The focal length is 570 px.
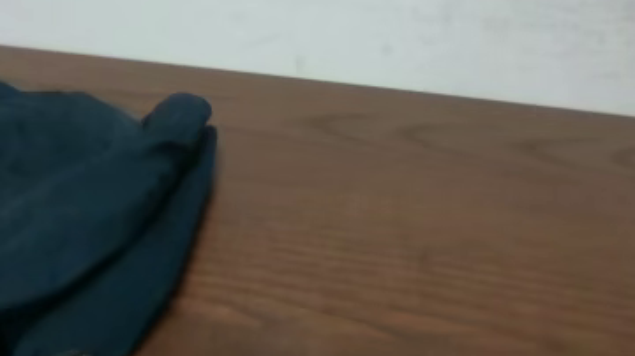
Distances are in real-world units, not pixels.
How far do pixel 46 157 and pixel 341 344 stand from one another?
231 millimetres

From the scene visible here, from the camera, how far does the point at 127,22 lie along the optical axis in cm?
59.7

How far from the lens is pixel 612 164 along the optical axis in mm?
502

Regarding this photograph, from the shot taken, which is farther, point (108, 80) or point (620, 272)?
point (108, 80)

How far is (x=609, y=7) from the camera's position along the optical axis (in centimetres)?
53.4

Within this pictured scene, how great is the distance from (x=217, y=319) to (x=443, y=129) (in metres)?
0.30

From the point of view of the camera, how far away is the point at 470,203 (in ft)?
1.43

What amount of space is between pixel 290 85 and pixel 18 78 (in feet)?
0.84

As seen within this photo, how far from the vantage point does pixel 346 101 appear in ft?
1.89

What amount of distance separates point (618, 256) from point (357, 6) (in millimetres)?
332

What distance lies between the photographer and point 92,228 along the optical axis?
31.8 cm

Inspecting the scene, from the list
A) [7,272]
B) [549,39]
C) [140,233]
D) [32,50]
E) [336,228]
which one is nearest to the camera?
[7,272]

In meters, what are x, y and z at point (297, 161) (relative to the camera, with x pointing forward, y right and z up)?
(0.472, -0.015, 0.014)

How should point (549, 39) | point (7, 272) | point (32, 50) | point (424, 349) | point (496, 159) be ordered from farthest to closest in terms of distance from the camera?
point (32, 50) → point (549, 39) → point (496, 159) → point (424, 349) → point (7, 272)

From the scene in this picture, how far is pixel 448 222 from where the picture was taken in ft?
1.35

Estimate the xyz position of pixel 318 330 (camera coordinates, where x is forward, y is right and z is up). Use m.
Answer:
(0.321, 0.001, -0.085)

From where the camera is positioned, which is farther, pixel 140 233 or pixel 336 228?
pixel 336 228

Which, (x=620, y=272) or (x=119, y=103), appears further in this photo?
(x=119, y=103)

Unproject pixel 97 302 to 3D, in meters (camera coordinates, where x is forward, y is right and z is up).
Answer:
(0.304, -0.112, -0.064)

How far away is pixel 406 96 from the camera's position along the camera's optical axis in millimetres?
593

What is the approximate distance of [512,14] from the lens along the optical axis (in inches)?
21.62

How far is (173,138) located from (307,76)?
10.00 inches

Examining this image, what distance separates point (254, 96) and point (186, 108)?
6.67 inches
